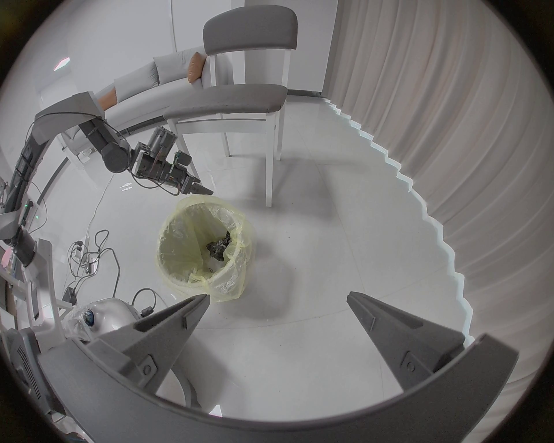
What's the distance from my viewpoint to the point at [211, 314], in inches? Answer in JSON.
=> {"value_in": 17.5}
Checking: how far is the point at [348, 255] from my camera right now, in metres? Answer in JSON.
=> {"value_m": 0.583}
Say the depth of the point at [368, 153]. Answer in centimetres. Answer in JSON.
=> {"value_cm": 104.5}
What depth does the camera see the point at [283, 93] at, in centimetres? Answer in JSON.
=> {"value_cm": 40.2}
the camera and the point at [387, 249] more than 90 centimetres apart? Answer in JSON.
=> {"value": false}
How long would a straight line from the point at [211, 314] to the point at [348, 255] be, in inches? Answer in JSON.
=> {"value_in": 22.7}
